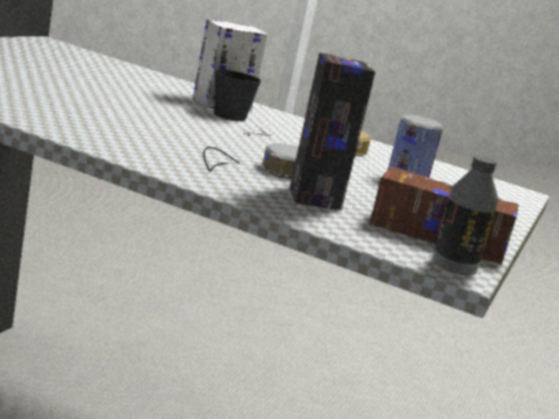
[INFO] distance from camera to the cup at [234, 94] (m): 1.50
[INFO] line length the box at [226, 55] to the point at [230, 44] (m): 0.02
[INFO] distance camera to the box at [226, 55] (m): 1.55
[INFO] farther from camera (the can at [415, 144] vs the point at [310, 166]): can at [415, 144]
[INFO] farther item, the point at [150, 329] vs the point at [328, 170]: point at [150, 329]
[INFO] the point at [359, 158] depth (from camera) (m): 1.46
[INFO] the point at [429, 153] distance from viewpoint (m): 1.32
